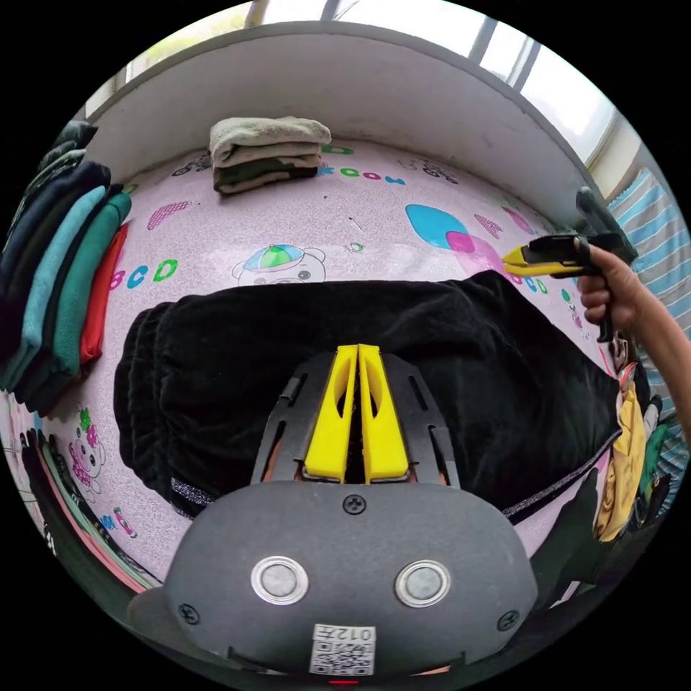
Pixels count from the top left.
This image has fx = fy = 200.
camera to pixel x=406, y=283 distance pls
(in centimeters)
21.9 centimeters

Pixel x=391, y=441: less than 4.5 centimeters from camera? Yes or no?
no

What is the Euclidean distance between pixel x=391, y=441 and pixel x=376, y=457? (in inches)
0.3 inches

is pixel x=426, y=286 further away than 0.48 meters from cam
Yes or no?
no

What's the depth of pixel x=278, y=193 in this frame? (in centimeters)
28.0 centimeters

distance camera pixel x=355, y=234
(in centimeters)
26.1 centimeters

